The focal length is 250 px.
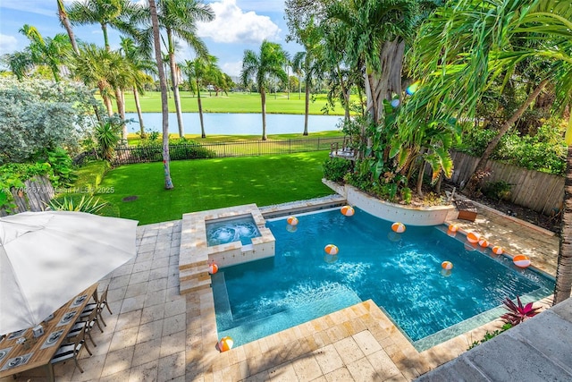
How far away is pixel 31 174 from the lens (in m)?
9.09

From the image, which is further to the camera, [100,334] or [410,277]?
[410,277]

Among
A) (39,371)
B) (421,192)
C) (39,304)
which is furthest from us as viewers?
(421,192)

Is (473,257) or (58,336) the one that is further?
(473,257)

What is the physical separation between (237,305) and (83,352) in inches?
124

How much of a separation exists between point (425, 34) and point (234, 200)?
30.8ft

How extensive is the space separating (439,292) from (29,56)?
93.2ft

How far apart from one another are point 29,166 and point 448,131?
1618cm

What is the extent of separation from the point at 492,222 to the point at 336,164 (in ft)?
23.7

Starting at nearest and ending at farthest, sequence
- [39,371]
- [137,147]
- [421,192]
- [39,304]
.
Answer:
[39,304] → [39,371] → [421,192] → [137,147]

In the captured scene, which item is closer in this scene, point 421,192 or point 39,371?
point 39,371

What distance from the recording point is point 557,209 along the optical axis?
945cm

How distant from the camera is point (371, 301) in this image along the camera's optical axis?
5969 mm

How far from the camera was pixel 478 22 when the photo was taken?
281 cm

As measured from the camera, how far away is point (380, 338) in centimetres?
506

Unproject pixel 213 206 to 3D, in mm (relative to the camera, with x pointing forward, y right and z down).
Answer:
(10930, -3242, 676)

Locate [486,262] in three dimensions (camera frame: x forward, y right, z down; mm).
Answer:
(8070, 6595, 2350)

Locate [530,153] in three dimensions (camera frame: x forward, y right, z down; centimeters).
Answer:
(1052, 1048, -161)

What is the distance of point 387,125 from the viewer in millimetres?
10508

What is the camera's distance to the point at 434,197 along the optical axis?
36.0 feet

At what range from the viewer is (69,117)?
11.3m

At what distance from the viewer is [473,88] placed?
3.03m

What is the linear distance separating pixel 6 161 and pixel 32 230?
31.8 feet
